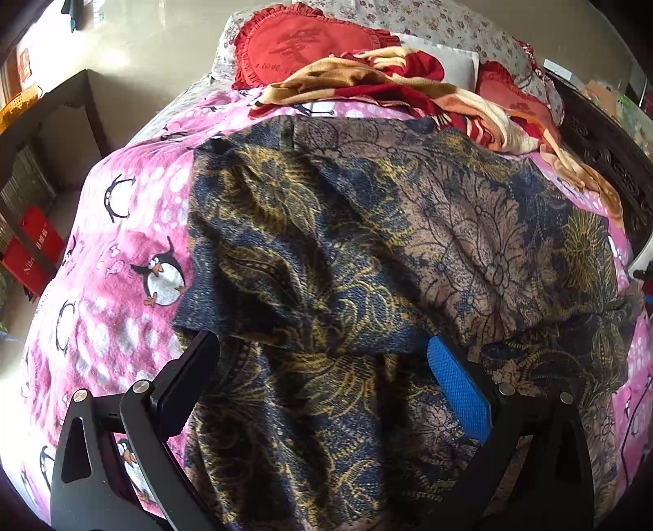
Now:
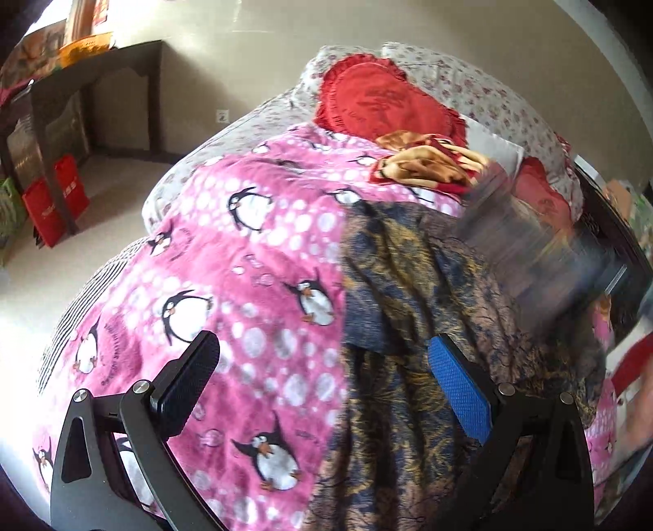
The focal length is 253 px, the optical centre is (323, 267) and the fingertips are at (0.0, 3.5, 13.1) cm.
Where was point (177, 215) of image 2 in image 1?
[77, 229]
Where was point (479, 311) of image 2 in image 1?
[417, 235]
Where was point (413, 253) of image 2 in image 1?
[277, 177]
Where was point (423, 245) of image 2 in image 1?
[287, 161]
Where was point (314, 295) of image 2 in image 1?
[163, 271]
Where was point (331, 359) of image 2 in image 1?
[177, 348]
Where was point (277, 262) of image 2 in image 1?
[133, 243]
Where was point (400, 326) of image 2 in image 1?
[255, 288]
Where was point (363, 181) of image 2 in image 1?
[247, 120]
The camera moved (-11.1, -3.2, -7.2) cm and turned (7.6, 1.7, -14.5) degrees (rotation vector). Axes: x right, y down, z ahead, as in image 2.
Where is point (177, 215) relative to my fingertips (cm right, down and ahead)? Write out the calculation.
Match in image 1: (77, 229)
Lens distortion: too large to triangulate
Depth ≈ 26.5 cm
Right of the camera ≈ -17.7 cm
Down from the camera ≈ -6.4 cm
From the fingertips = (right, down, depth) - fingertips = (-17.7, -6.4, 26.5) - (0.0, 3.5, 13.1) = (-17.7, -9.9, 13.4) cm
Between the fingers? no
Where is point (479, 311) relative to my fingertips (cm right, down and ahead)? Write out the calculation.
Match in image 1: (417, 235)
Lens distortion: too large to triangulate
Depth ≈ 23.1 cm
Right of the camera ≈ 16.8 cm
Down from the camera ≈ 4.7 cm
From the fingertips = (right, down, depth) - fingertips = (16.8, 4.7, 23.1) - (0.0, 3.5, 13.1) = (16.8, 1.2, 10.0) cm
Between the fingers? no
